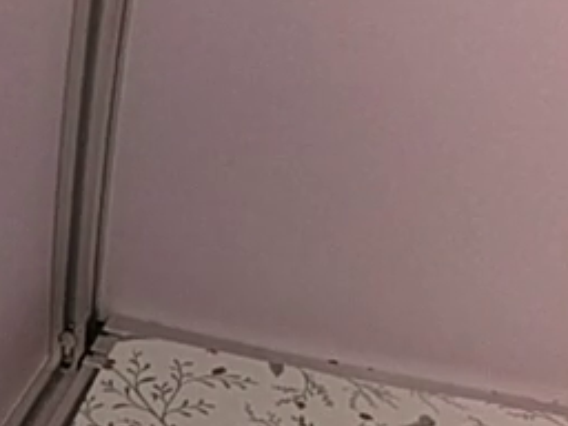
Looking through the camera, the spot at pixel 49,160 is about 0.483 meters away.
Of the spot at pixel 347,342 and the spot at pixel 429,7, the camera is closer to the spot at pixel 429,7.
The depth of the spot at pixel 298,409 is 0.483 meters.
